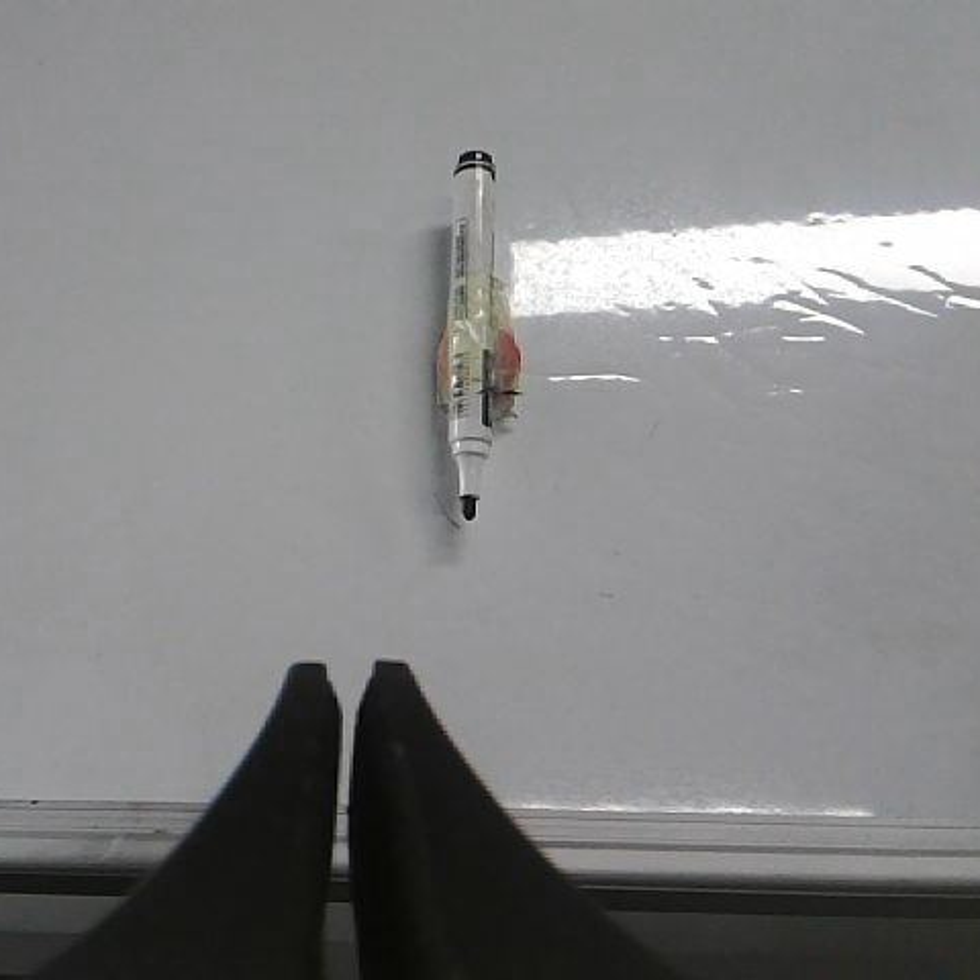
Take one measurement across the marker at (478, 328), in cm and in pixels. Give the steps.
Physical size ≈ 13.0 cm
Endpoints: (478, 150), (478, 505)
Size in the image = 505 - 150 = 355 px
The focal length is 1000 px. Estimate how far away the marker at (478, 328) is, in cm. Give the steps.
Distance = focal length × physical size / size in the image = 1000 × 13.0 / 355 = 36.6 cm
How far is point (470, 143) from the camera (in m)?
0.41
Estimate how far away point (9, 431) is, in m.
0.37
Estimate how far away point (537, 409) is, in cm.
35.9
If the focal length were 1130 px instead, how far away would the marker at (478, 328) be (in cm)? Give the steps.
Distance = focal length × physical size / size in the image = 1130 × 13.0 / 355 = 41.4 cm
